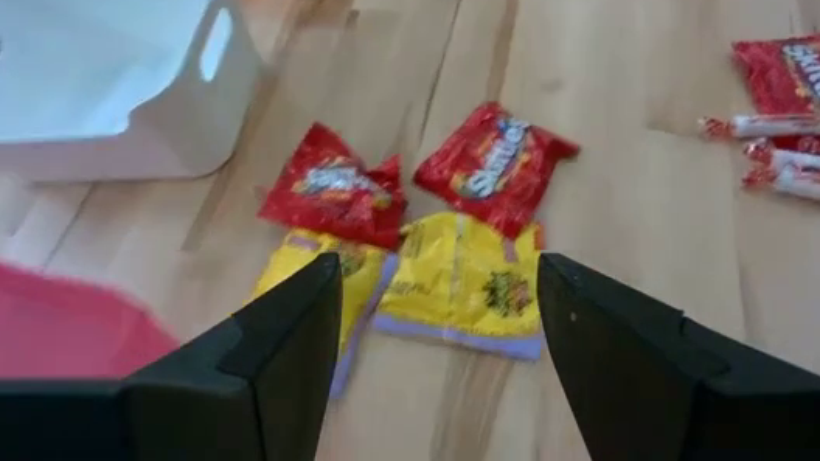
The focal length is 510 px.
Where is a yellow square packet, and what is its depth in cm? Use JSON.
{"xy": [458, 298], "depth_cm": 25.3}
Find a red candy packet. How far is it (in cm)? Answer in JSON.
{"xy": [340, 199], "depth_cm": 28.5}
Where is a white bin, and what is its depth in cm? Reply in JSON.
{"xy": [86, 79], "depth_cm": 40.4}
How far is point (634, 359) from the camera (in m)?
0.070
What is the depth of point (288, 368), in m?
0.071
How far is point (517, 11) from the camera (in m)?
0.369
